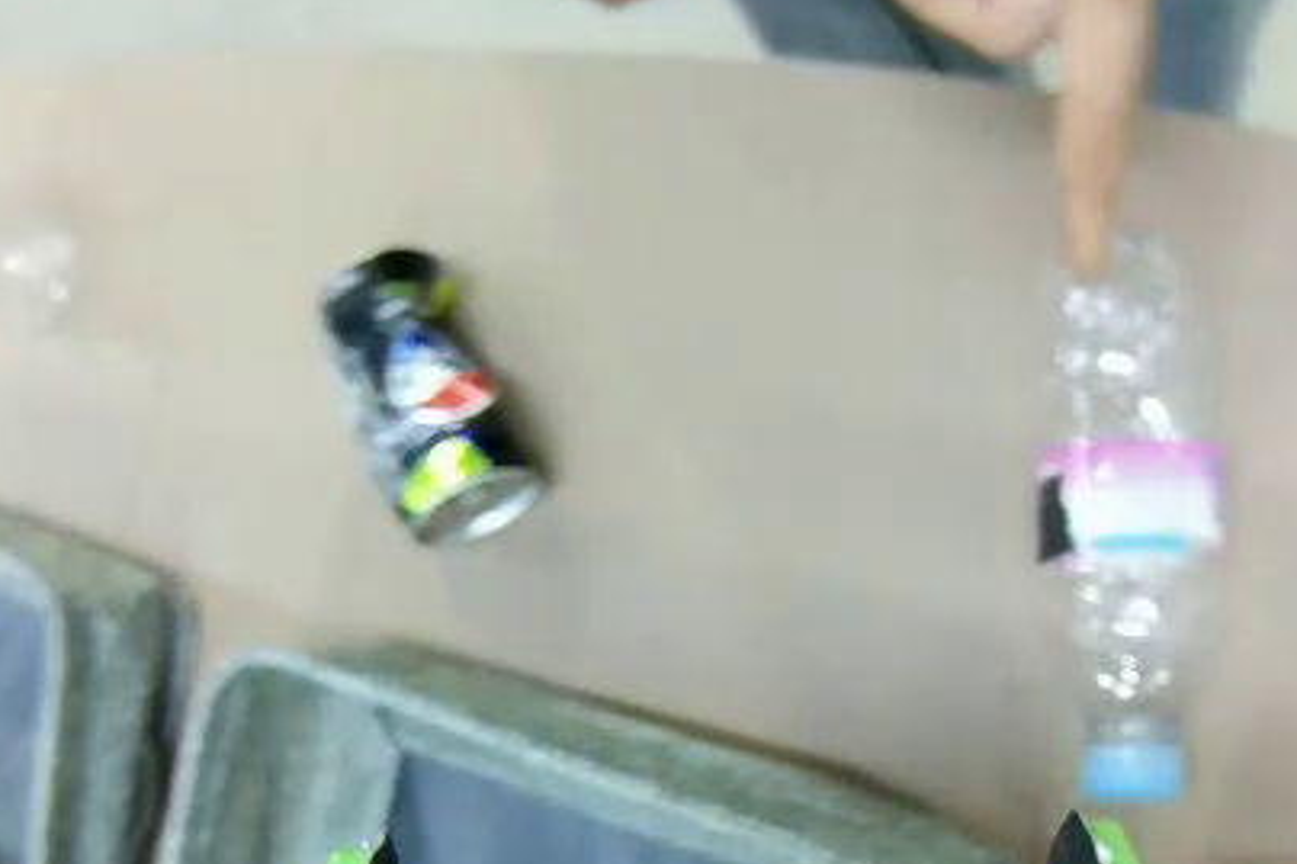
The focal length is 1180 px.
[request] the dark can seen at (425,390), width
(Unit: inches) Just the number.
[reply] 2.2
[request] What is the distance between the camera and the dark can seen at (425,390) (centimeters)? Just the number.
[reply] 41.9
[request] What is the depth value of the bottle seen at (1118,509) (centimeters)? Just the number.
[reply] 31.3
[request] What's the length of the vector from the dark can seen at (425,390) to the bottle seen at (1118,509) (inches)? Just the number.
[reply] 9.5
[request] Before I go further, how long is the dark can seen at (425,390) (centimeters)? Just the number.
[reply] 11.5
